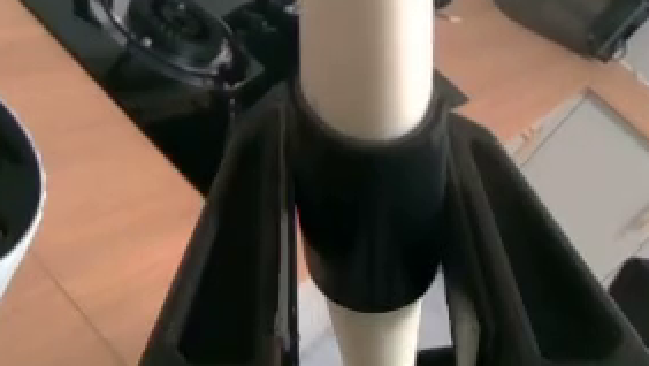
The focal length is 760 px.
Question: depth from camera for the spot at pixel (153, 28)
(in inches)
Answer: 31.3

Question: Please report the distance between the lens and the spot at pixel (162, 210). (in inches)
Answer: 25.4

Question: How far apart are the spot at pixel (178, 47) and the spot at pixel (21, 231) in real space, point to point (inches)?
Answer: 22.1

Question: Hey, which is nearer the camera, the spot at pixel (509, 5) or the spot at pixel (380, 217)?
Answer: spot at pixel (380, 217)

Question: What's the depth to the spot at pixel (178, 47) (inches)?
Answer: 31.5

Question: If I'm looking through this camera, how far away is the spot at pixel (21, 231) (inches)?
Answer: 10.5

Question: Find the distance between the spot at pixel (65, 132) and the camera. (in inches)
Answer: 25.1

